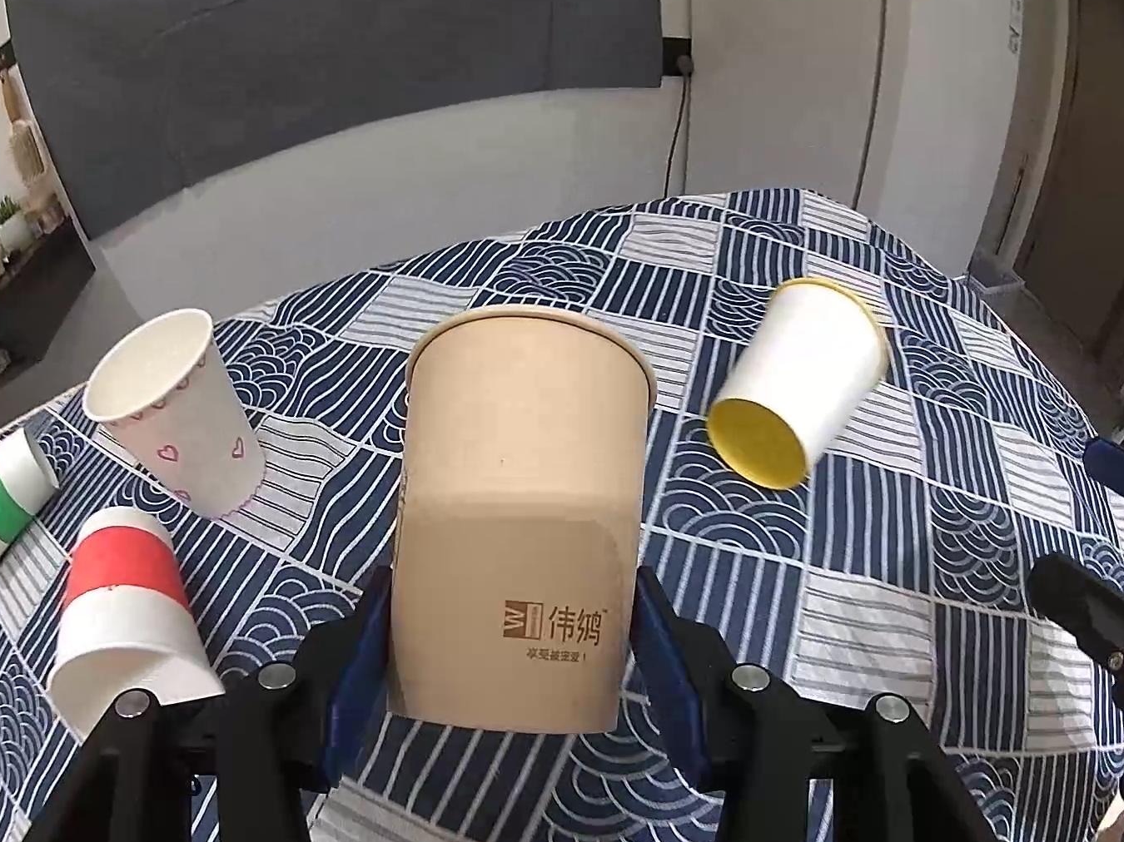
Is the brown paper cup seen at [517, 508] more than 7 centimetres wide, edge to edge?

No.

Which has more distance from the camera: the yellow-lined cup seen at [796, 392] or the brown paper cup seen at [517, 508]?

The yellow-lined cup.

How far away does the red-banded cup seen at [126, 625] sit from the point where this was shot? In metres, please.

0.131 metres.

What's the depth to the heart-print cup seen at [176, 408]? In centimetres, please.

17.7 centimetres.

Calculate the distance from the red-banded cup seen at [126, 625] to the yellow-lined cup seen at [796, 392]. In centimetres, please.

26.9 centimetres.

